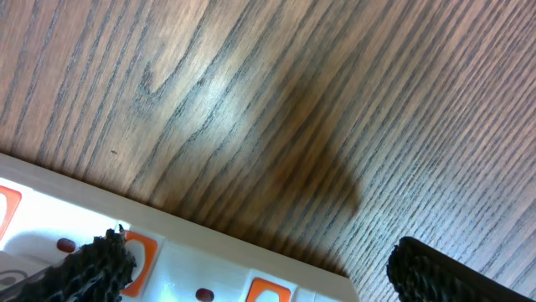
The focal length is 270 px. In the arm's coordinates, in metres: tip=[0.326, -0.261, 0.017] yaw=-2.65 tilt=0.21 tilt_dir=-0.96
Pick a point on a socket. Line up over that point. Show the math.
Socket: pixel (209, 268)
Going straight down, the gripper lands at: (267, 217)
Gap right in the image ≈ -0.022 m
Gap up in the image ≈ -0.011 m
Image right, in the arm's axes = (cos(yaw), sin(yaw)) = (cos(-2.65), sin(-2.65)) = (-0.882, -0.472)
Image up, in the arm's axes = (-sin(yaw), cos(yaw)) = (0.472, -0.882)
Move = gap right * image right + gap up * image up = -0.022 * (-0.882, -0.472) + (-0.011) * (0.472, -0.882) = (0.014, 0.020) m
New position = tip + move = (0.326, -0.261) + (0.014, 0.020) = (0.340, -0.241) m
Distance to move = sqrt(0.014^2 + 0.020^2) = 0.024 m
Lined up before the move (within 0.02 m)? 0.024 >= 0.02, so no
